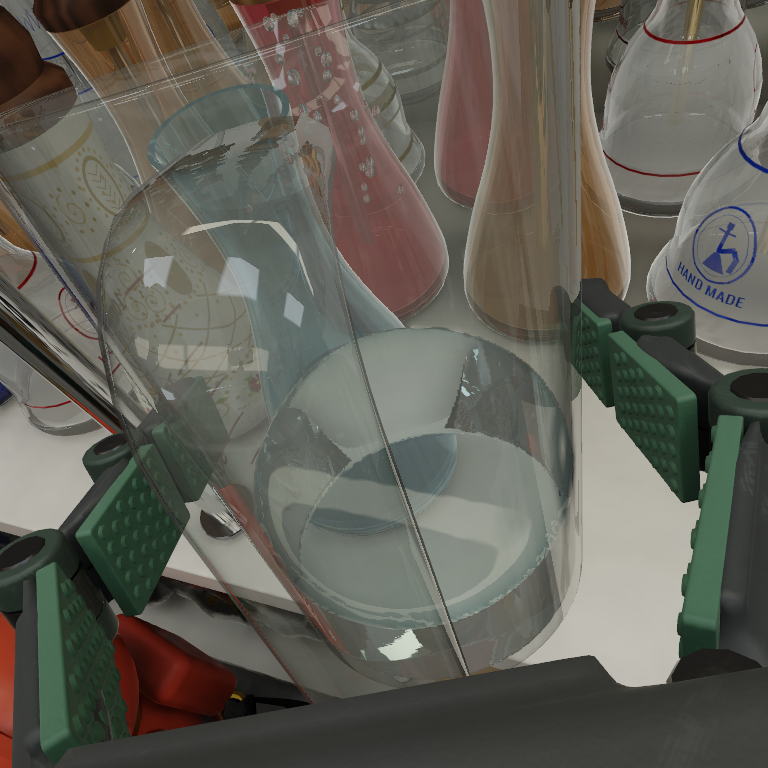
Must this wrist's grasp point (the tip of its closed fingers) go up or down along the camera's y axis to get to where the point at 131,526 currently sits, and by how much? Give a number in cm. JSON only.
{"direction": "down", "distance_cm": 3.2}

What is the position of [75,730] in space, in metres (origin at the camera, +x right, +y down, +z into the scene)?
(-0.040, 0.045, 0.076)

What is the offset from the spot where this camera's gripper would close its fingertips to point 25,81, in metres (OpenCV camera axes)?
(-0.199, -0.168, 0.152)

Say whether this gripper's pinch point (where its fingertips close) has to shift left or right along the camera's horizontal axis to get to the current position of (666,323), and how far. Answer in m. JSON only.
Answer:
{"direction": "right", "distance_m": 0.062}

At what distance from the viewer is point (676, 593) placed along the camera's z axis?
14.96 inches

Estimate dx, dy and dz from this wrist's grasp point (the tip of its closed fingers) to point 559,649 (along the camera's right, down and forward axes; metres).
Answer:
(0.114, 0.173, 0.207)

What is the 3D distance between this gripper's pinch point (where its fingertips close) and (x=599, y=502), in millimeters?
313

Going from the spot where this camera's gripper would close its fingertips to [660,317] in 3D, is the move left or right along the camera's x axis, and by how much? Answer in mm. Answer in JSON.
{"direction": "right", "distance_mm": 62}

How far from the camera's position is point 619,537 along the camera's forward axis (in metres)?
0.41

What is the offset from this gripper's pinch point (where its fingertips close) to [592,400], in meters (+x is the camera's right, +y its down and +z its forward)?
(0.171, 0.014, 0.304)

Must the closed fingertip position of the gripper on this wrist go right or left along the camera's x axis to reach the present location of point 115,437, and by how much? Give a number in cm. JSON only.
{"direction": "left", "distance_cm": 7.0}

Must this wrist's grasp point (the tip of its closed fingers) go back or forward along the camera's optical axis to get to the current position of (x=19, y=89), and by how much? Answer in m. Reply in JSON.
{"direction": "forward", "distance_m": 0.151}

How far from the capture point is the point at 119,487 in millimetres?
129

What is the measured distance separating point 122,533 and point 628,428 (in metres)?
0.12

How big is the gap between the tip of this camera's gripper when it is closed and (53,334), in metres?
0.22

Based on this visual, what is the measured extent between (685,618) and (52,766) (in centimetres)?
8.1

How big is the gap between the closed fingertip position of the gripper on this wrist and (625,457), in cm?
33.1

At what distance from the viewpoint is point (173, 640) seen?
80.6 centimetres

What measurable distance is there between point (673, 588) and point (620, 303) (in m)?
0.31

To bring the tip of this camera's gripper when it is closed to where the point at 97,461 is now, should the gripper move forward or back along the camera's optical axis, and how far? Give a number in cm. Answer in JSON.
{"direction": "back", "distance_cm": 2.7}
